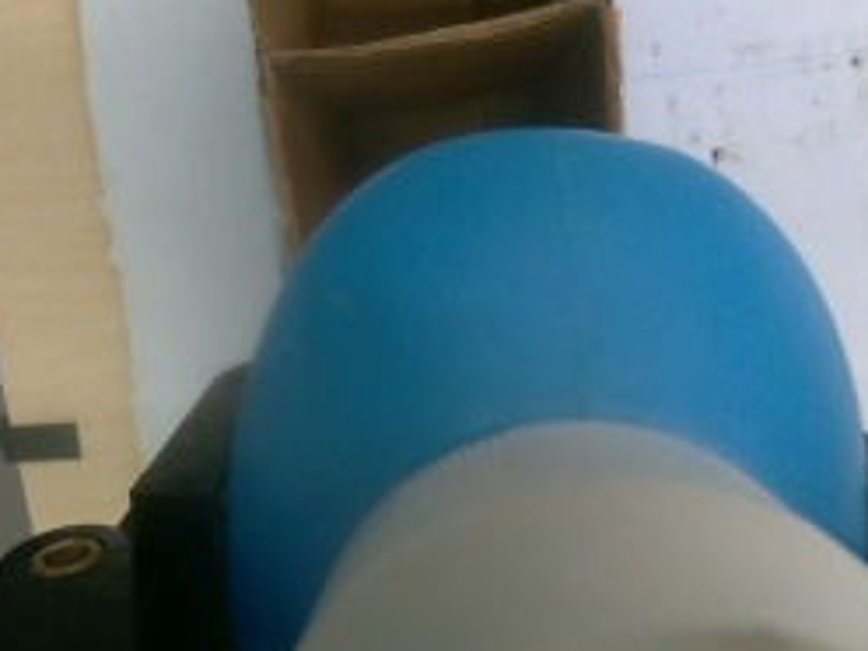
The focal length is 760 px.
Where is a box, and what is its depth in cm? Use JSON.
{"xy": [435, 36], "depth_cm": 21.3}
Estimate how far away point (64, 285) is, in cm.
40.8
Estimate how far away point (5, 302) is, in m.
0.41
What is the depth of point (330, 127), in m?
0.31
